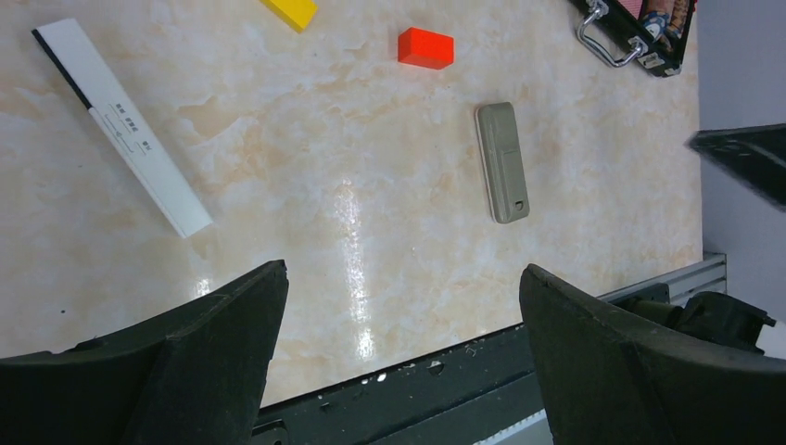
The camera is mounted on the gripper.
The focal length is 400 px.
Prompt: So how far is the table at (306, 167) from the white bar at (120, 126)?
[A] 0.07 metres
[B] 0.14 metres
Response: B

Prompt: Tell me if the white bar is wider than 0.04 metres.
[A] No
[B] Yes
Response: A

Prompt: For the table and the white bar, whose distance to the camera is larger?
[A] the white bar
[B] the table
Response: B

